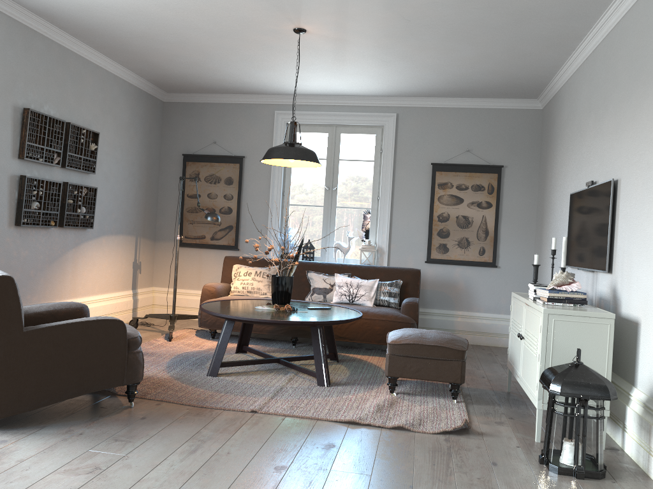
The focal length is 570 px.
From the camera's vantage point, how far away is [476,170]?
6.30 meters

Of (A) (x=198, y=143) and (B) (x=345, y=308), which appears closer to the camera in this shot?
(B) (x=345, y=308)

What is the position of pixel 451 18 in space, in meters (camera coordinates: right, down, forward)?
(0.91, -1.63, 4.13)

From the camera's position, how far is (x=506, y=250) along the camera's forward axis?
628cm

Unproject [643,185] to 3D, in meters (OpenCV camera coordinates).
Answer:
(1.79, -0.31, 3.20)

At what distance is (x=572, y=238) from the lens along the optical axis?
177 inches

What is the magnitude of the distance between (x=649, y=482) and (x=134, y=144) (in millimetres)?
5666

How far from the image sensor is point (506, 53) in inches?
188

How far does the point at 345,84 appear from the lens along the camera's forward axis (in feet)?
19.8

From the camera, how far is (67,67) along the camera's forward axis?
201 inches

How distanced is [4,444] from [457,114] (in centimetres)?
534

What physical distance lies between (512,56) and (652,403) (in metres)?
3.14

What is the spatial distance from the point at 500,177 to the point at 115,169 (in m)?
4.18

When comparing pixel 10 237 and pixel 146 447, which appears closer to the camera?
pixel 146 447

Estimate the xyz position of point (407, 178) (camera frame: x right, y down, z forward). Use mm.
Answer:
(931, -713, 6473)

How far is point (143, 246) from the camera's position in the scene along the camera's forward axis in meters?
6.69

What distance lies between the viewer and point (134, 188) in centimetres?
642

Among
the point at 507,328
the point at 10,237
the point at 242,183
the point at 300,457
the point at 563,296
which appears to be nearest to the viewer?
the point at 300,457

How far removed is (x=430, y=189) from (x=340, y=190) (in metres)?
1.04

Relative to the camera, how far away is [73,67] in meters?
5.19

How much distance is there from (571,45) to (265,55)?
262cm

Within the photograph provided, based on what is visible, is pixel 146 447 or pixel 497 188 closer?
pixel 146 447

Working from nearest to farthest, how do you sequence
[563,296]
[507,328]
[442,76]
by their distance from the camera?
[563,296]
[442,76]
[507,328]
